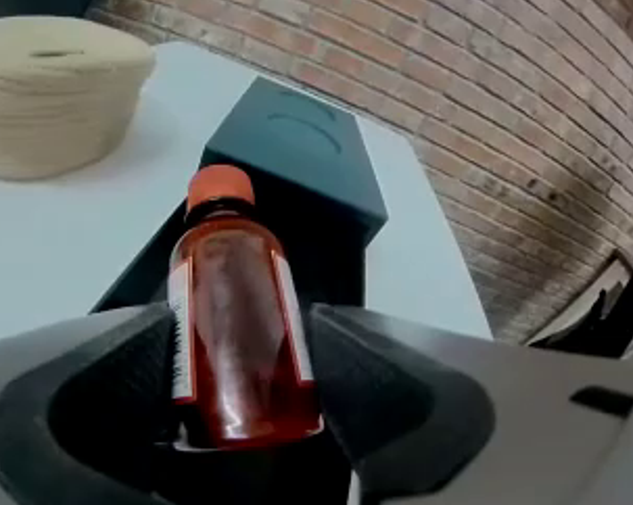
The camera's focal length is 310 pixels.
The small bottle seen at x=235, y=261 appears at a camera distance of 10.2 centimeters.
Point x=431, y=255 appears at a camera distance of 39.4 centimeters.
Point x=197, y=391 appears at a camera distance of 8.9 centimeters.
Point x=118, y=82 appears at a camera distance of 19.0 centimeters.
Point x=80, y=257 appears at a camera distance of 17.7 centimeters.
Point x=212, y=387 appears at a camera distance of 8.9 centimeters.
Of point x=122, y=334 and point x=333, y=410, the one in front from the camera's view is point x=122, y=334.
